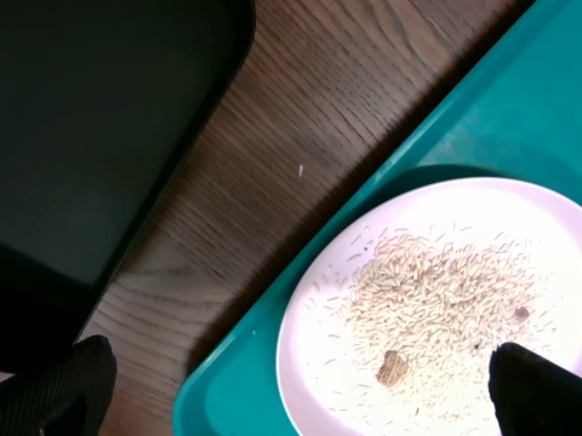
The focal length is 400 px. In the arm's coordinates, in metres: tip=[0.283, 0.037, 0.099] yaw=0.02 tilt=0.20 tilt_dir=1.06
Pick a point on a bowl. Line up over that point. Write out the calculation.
Bowl: pixel (501, 206)
Where the gripper would land: (282, 226)
Gap right in the image ≈ 0.104 m
Gap up in the image ≈ 0.013 m
Image right, in the arm's axes = (cos(yaw), sin(yaw)) = (cos(0.02), sin(0.02)) = (1.000, 0.020)
Image up, in the arm's axes = (-sin(yaw), cos(yaw)) = (-0.020, 1.000)
Move = gap right × image right + gap up × image up = 0.104 × (1.000, 0.020) + 0.013 × (-0.020, 1.000) = (0.104, 0.015) m
Goal = tip + move = (0.283, 0.037) + (0.104, 0.015) = (0.387, 0.052) m
Length of the move = √(0.104² + 0.015²) = 0.105 m
Lined up before the move (within 0.02 m)? 0.105 ≥ 0.02, so no
